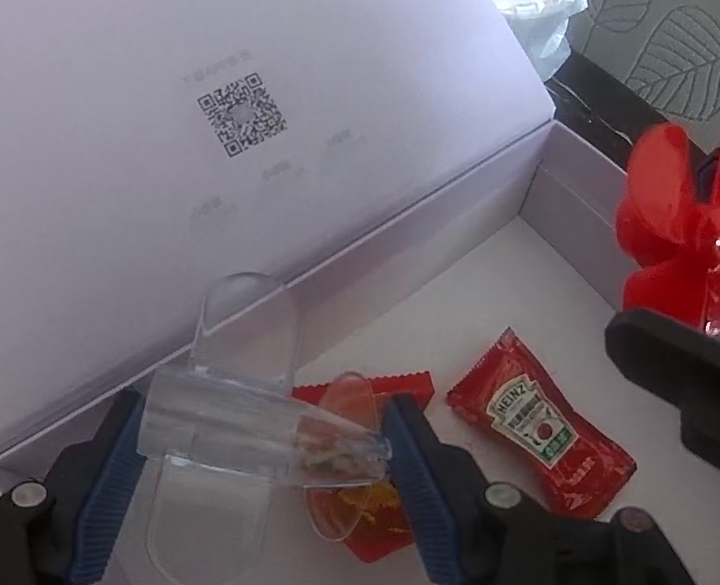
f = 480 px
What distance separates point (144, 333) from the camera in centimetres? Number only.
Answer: 11.1
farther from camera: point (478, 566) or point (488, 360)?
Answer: point (488, 360)
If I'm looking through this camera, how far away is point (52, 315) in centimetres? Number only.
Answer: 10.2
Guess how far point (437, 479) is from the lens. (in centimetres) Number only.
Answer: 8.6
